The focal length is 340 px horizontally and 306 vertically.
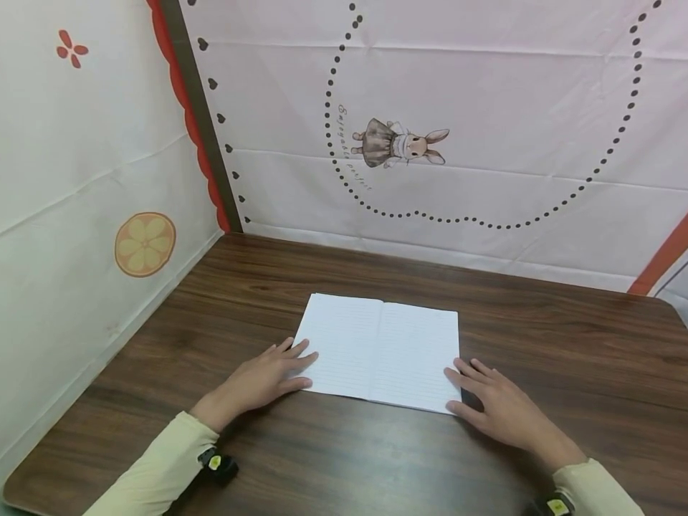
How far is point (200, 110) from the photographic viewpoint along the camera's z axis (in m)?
0.637

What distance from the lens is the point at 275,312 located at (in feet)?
2.119

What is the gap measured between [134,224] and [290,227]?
1.032ft

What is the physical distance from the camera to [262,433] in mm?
486

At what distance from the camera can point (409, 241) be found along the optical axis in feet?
2.420

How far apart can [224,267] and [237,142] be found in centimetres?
28.9

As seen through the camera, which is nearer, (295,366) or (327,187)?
(295,366)

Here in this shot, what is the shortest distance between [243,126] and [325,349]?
1.557 ft

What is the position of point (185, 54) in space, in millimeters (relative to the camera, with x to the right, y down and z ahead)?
(-261, -372, 570)

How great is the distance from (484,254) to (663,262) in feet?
1.065

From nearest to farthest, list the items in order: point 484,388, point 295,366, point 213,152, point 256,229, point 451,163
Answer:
point 484,388, point 295,366, point 451,163, point 213,152, point 256,229

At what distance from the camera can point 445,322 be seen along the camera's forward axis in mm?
615

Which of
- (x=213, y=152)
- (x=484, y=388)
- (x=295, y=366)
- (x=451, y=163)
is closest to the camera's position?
(x=484, y=388)

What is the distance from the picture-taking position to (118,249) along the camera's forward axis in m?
0.568

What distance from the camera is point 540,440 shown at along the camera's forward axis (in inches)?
15.62

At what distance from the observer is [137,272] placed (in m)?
0.613

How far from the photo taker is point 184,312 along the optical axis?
65.2 centimetres

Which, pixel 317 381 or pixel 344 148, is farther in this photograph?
pixel 344 148

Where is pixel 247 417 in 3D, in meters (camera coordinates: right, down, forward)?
(-0.140, 0.258, 0.503)

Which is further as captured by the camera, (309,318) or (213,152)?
(213,152)

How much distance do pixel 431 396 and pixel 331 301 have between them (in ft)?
0.842

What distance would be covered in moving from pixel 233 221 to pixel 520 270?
2.166ft

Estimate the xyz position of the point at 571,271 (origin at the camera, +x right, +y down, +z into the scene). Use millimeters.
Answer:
(469, 30, 678)
